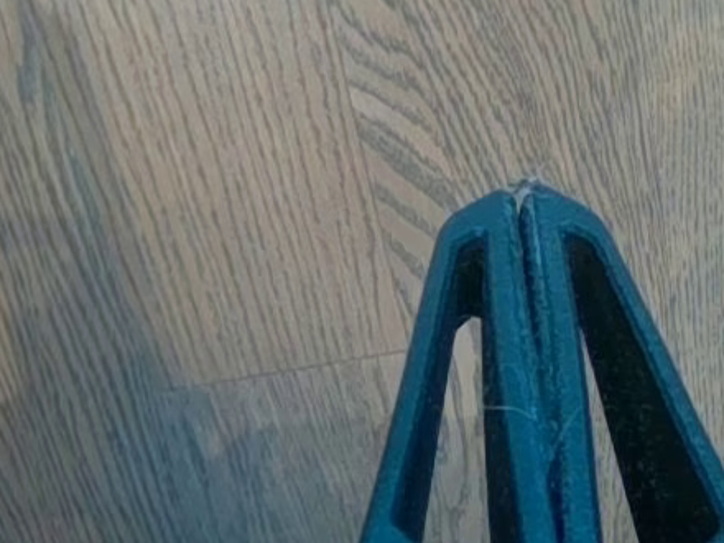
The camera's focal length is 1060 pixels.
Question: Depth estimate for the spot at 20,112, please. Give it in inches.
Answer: ~18.8 inches

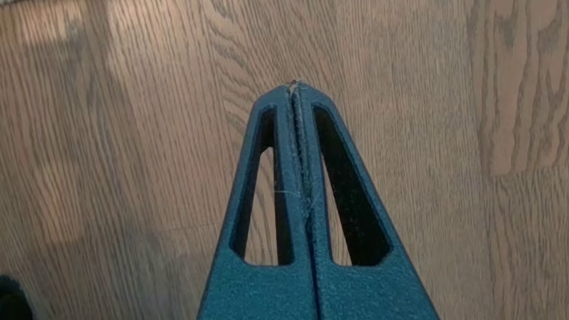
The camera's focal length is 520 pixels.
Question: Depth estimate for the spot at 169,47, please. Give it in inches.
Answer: ~20.2 inches

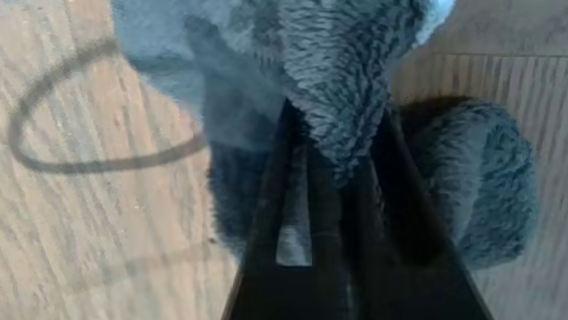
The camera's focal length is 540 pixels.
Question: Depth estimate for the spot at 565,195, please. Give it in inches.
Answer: ~7.7 inches

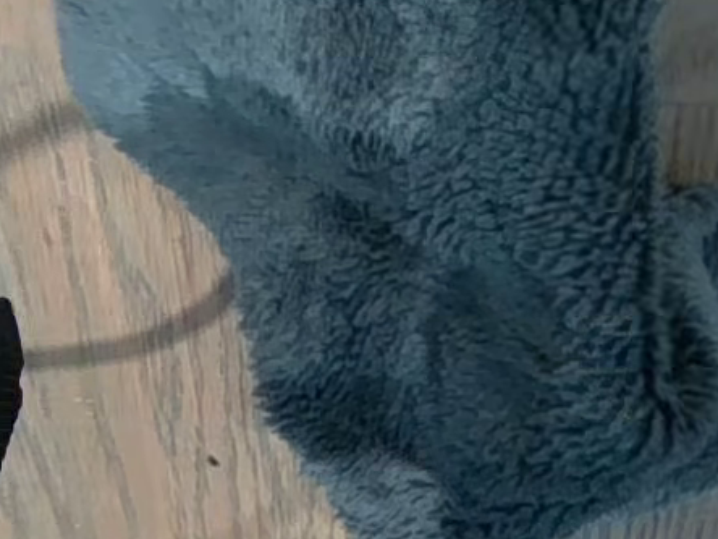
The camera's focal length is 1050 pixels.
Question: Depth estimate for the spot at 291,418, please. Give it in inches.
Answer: ~6.4 inches

